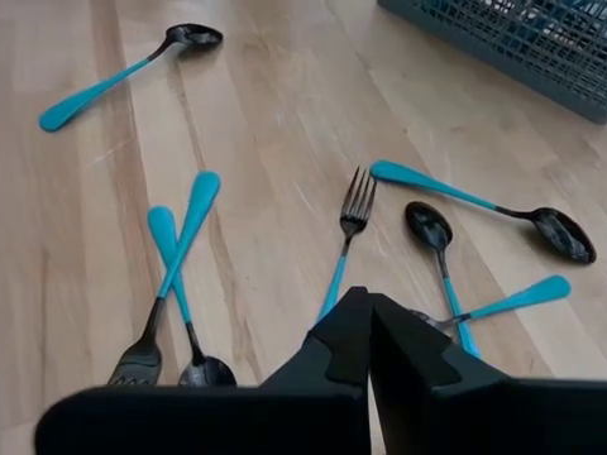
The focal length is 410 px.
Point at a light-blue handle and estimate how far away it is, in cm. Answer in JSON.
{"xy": [55, 118], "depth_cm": 33.8}
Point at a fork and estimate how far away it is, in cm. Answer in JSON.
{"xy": [358, 201], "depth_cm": 33.6}
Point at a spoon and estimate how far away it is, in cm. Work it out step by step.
Position in the image: (197, 37)
Endpoints: (39, 117), (209, 28)
Span in pixels = √((209 − 39)² + (117 − 28)²) = 192 px
True span ≈ 18.3 cm
Distance from the camera = focal length × true span / span in pixels = 410 × 18.3 / 192 = 39.1 cm
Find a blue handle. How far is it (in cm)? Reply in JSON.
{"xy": [161, 216], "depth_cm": 30.3}
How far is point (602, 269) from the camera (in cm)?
33.2
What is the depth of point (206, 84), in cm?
39.1
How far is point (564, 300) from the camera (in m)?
0.31
